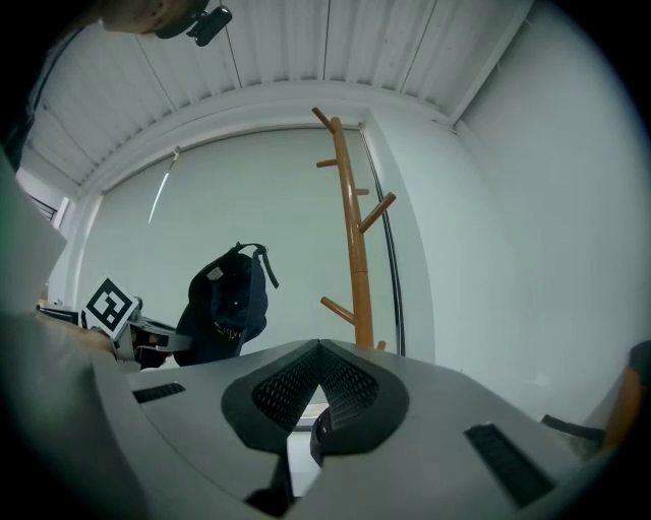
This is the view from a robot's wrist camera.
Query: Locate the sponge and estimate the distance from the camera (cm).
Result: not in view
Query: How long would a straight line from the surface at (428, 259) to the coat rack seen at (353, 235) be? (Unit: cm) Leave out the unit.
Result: 50.0
